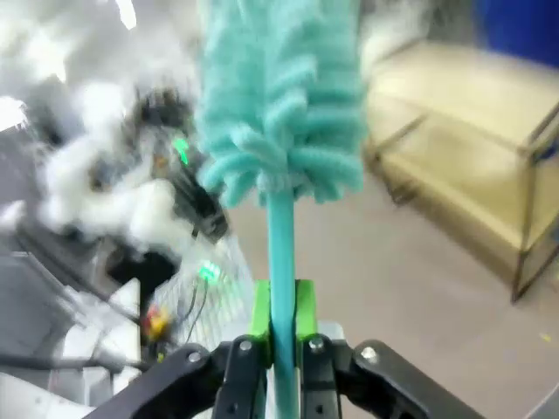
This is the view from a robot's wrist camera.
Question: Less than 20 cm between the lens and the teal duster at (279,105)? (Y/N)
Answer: Y

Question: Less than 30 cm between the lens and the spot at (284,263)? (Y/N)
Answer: Y

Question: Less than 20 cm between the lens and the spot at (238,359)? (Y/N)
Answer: Y

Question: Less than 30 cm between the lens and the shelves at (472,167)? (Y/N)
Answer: N

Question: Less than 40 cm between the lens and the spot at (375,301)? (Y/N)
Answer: N

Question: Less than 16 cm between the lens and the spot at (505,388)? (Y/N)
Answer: N

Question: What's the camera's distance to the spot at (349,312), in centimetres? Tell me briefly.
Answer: Looks like 62.9 cm.

